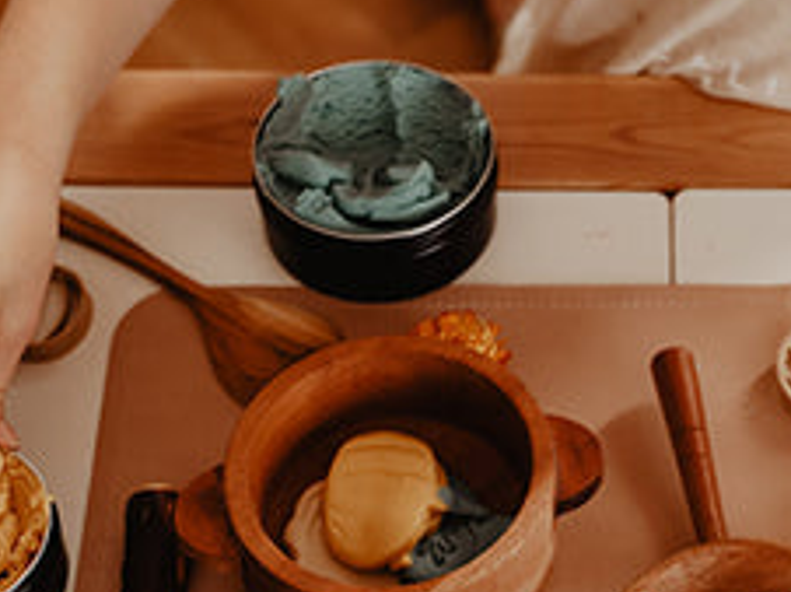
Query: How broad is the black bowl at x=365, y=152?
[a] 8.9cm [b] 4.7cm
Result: [a]
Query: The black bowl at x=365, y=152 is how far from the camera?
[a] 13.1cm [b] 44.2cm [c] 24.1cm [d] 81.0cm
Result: [d]
